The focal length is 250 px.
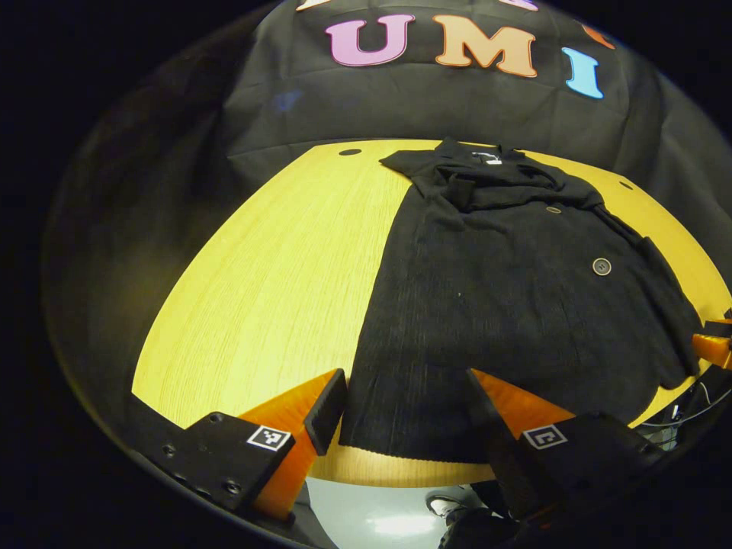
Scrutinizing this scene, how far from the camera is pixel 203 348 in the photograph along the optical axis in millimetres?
164

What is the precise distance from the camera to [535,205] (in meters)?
0.239

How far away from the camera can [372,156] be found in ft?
1.535

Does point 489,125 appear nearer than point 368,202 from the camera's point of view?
No

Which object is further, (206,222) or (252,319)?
(206,222)

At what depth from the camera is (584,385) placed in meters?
0.093

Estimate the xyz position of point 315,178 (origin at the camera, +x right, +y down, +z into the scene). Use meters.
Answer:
(-0.099, -0.199, 0.408)

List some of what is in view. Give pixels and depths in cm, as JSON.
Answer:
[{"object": "tabletop", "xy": [259, 290], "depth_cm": 20.7}, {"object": "chest", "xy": [496, 191], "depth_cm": 25.8}]

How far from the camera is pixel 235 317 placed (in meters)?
0.186

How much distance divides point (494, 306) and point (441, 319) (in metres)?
0.042

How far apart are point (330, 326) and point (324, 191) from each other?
0.262 meters

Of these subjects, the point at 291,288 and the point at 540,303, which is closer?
the point at 540,303

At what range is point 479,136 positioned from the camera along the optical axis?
61.7cm

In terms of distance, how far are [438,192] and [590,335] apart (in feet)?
0.791

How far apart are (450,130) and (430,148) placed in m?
0.273

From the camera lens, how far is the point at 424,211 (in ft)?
0.846

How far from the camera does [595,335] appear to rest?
115 millimetres

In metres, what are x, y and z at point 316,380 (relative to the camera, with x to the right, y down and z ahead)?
(-0.030, 0.067, 0.123)
